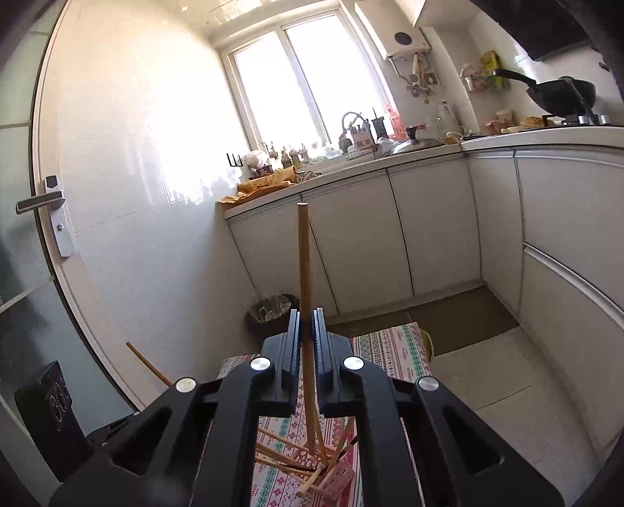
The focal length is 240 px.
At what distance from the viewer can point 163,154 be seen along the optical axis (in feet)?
2.541

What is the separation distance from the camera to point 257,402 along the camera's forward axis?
6.6 centimetres

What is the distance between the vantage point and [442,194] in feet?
3.079

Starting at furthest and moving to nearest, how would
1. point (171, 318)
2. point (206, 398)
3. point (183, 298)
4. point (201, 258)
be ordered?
point (201, 258), point (183, 298), point (171, 318), point (206, 398)

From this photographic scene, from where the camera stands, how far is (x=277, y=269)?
1.205 meters

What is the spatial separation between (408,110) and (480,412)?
1662 mm

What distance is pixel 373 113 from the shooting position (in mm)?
1390

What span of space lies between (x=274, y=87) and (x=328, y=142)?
644mm

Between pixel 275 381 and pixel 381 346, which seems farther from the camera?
pixel 381 346

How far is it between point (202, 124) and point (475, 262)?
1.623m

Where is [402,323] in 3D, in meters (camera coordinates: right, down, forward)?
(0.468, 0.323, 1.093)

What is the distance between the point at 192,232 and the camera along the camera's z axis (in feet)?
2.925

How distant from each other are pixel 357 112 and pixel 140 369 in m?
1.803

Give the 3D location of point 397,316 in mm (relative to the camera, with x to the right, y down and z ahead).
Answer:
(461, 298, 1158)

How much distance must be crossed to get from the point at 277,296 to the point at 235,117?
4.391ft

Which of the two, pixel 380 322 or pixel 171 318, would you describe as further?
pixel 380 322

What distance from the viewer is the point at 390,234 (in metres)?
1.048

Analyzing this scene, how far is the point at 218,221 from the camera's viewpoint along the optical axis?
1.094 meters

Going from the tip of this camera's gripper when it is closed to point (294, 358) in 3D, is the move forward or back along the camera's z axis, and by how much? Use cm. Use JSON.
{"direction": "back", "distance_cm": 4.2}

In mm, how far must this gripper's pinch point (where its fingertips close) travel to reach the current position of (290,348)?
38

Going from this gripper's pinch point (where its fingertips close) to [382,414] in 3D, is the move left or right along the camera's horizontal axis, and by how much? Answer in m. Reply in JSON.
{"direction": "right", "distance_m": 0.020}

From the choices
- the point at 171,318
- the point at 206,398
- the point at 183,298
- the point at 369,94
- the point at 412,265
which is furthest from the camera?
the point at 369,94

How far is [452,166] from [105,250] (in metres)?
1.329

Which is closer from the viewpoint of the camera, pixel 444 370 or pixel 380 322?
pixel 444 370

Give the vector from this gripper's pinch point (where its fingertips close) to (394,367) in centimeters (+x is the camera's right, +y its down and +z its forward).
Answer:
(20.4, 22.4, 37.5)

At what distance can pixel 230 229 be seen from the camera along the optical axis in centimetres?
117.3

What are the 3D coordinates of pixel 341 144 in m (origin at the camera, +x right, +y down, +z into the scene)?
(0.227, -0.761, 1.467)
